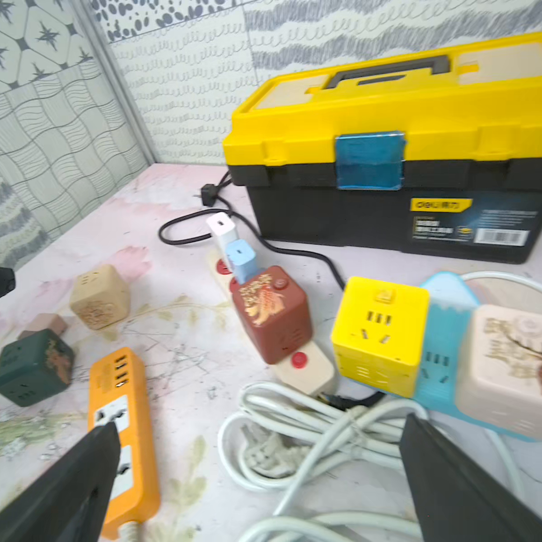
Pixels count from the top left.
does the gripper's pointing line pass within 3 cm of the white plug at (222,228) no
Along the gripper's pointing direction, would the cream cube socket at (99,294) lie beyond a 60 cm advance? no
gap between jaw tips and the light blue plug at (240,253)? 26.4 cm
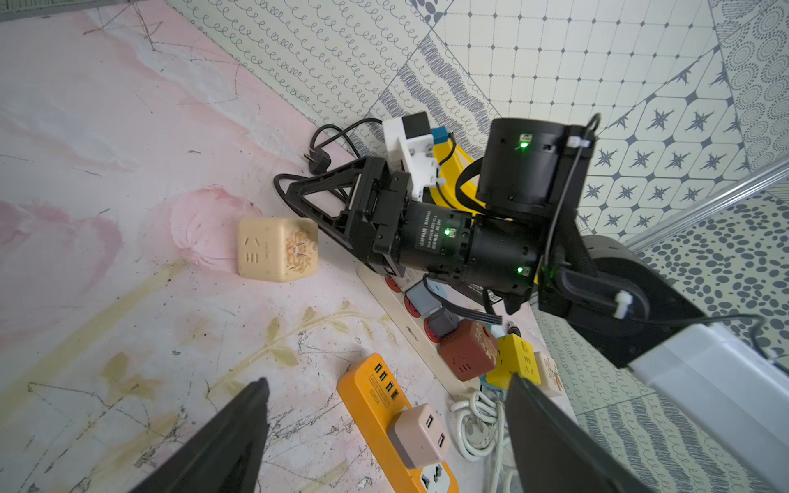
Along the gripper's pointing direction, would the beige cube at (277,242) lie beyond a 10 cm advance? yes
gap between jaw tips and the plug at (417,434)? 19.0 cm
